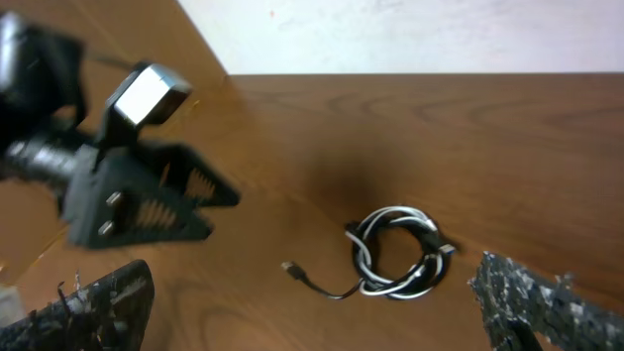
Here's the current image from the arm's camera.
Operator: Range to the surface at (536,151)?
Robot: 16.4 inches
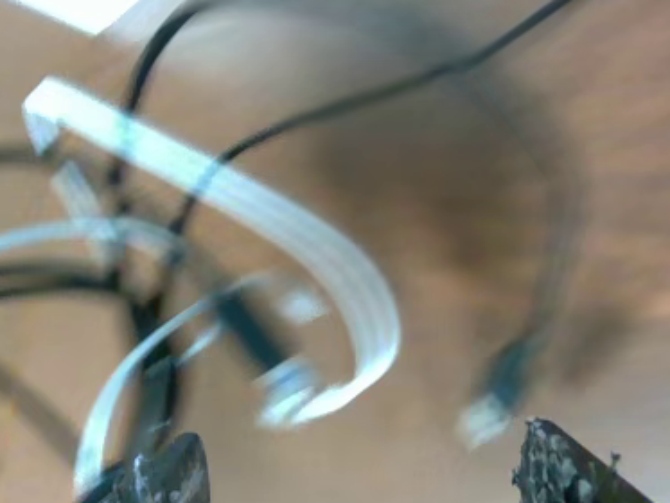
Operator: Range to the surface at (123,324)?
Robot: 22.7 inches
